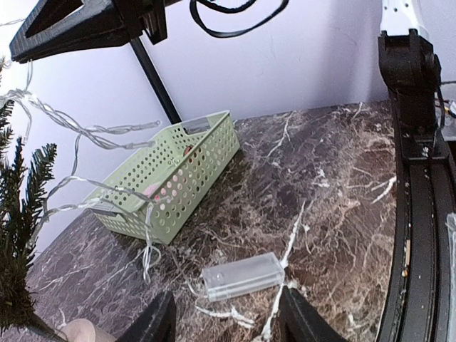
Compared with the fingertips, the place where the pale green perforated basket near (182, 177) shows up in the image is higher.
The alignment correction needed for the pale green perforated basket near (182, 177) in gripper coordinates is 2.5 inches to the left and 2.7 inches down.
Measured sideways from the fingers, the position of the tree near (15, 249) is 5.9 inches to the left.
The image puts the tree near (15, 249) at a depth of 4.9 inches.
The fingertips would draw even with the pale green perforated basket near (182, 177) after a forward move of 10.6 inches.
